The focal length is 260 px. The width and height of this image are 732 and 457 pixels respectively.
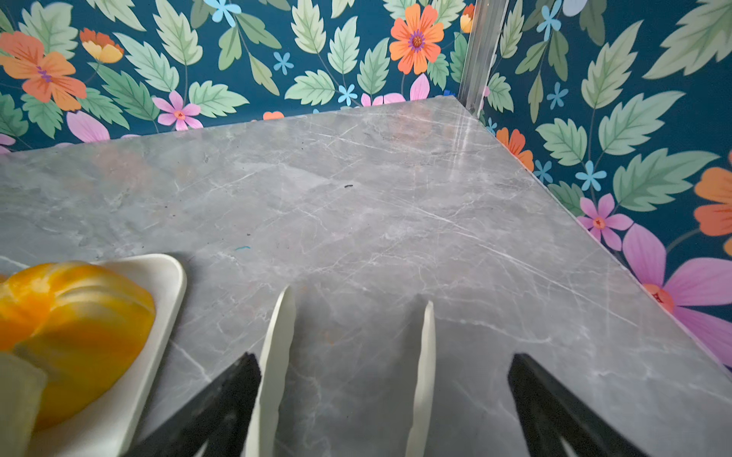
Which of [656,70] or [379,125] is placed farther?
[379,125]

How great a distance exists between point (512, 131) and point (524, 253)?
0.26 meters

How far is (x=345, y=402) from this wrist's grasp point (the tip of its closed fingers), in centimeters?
8.3

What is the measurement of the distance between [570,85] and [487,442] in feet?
1.14

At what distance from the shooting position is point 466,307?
7.60 inches

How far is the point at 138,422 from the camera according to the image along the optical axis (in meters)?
0.15

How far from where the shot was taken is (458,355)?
0.17 metres

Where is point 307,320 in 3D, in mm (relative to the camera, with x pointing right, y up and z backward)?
(-55, -69, -187)

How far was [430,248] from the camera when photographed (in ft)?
0.75

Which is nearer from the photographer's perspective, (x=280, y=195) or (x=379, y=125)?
(x=280, y=195)

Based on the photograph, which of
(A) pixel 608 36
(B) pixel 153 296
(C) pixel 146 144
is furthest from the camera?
(C) pixel 146 144

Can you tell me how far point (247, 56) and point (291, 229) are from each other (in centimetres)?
27.4

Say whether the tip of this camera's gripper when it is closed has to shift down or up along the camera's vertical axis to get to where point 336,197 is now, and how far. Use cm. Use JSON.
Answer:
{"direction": "up", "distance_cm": 7.4}

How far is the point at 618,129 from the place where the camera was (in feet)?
0.85

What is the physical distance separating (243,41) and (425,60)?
0.27 metres

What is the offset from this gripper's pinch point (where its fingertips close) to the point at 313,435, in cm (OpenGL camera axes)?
(-3.9, -6.4, -5.1)

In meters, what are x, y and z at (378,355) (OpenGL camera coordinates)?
(-0.003, -0.085, -0.172)

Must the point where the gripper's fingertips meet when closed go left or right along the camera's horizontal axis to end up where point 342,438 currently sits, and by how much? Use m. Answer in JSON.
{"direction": "left", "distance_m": 0.022}

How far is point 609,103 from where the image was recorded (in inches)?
10.33

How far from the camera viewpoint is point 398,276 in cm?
21.1

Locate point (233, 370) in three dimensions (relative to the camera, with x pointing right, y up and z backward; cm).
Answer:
(-4.7, -4.4, -8.0)

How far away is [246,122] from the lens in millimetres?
382

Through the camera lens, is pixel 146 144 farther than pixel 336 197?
Yes

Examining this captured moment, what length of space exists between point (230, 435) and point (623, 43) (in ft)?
1.27

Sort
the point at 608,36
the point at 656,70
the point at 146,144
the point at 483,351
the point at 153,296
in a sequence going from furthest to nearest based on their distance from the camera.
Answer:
1. the point at 146,144
2. the point at 608,36
3. the point at 656,70
4. the point at 153,296
5. the point at 483,351

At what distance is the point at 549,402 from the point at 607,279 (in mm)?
189

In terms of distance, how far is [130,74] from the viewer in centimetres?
34.3
